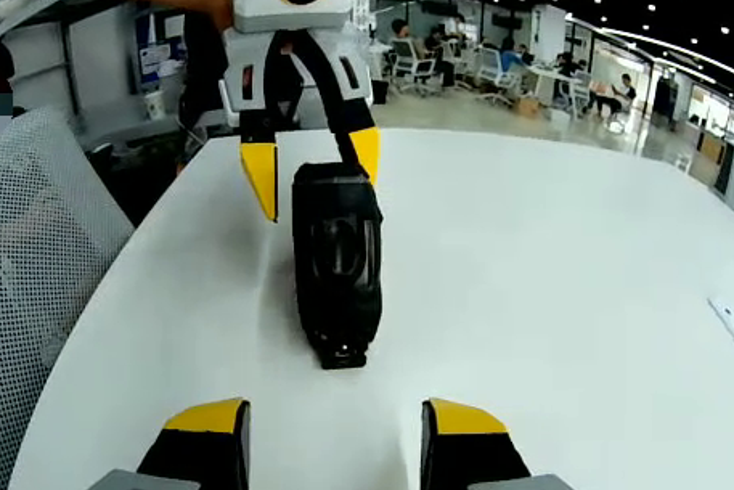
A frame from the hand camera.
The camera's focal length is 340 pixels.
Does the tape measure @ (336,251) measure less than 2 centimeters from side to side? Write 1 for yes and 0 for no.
0
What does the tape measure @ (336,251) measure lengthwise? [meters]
0.114
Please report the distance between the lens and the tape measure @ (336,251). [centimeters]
17.0
